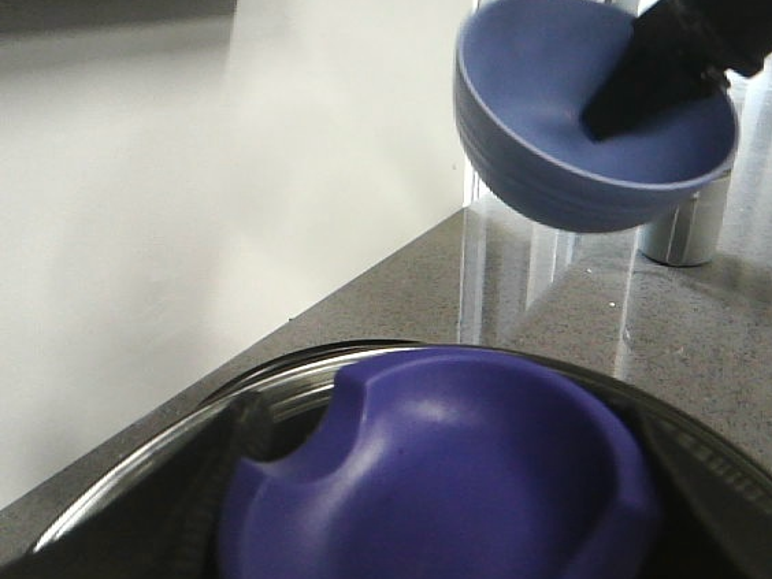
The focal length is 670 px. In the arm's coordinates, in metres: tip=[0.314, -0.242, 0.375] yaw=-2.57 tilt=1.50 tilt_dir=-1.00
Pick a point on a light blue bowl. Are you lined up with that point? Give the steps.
Light blue bowl: pixel (537, 54)
Spot straight below the gripper: (436, 443)
Offset right in the picture ≈ 0.061 m
Offset up in the picture ≈ 0.311 m
Picture right, in the arm's axes = (cos(yaw), sin(yaw)) = (cos(-2.57), sin(-2.57)) = (-0.841, -0.541)
Picture up, in the arm's axes = (-sin(yaw), cos(yaw)) = (0.541, -0.841)
Move = offset right × picture right + offset up × picture up = 0.061 × (-0.841, -0.541) + 0.311 × (0.541, -0.841) = (0.117, -0.295) m
New position = tip + move = (0.314, -0.242) + (0.117, -0.295) = (0.431, -0.537) m
Length of the move = √(0.117² + (-0.295)²) = 0.317 m
Lined up (within 0.02 m)? 0.317 ≥ 0.02, so no
